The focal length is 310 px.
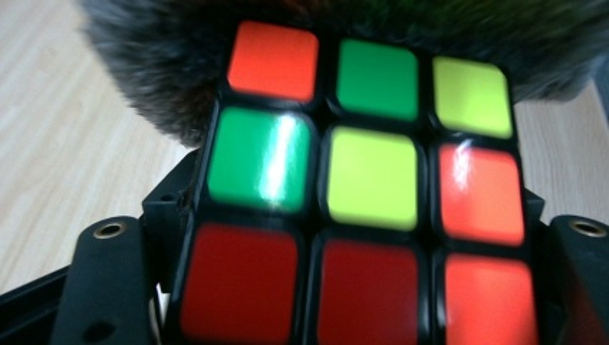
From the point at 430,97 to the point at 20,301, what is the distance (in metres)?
0.095

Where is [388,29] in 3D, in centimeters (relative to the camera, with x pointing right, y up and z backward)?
(1.8, 3.1, -6.7)

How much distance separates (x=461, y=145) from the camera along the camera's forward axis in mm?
63

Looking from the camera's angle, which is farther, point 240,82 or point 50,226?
point 50,226

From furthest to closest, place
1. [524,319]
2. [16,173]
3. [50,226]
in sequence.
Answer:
[16,173]
[50,226]
[524,319]

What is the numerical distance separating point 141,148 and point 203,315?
0.191m

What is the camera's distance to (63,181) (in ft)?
0.692

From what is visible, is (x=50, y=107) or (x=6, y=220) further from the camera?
(x=50, y=107)

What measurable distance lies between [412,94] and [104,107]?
25.1 cm

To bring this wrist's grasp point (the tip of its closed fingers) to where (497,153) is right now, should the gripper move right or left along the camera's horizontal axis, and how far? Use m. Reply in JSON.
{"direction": "right", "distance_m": 0.030}

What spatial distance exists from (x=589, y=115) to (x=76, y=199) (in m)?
0.317

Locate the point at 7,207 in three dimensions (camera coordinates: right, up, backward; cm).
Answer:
(-19.9, -2.3, -20.7)

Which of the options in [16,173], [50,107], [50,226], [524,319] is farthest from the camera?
[50,107]

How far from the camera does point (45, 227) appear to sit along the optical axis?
19.6 centimetres

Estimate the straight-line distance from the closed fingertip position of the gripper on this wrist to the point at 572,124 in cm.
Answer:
15.8

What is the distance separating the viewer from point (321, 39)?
2.67 inches

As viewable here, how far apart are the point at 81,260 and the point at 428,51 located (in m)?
0.085

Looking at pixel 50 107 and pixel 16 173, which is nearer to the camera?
pixel 16 173

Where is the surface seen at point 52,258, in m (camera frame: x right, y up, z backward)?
(-0.151, -0.051, -0.185)

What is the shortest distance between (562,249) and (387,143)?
0.137ft

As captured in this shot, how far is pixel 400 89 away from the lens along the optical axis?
0.214ft

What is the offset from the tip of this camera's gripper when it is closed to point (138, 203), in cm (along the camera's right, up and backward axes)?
(-11.3, -1.7, -8.2)

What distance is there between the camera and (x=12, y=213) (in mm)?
205

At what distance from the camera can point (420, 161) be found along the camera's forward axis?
2.45 inches

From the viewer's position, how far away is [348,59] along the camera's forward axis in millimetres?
67

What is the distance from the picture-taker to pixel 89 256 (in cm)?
6.3

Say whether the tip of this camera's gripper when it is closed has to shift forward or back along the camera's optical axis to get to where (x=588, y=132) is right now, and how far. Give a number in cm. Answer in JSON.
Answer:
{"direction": "forward", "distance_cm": 6.0}
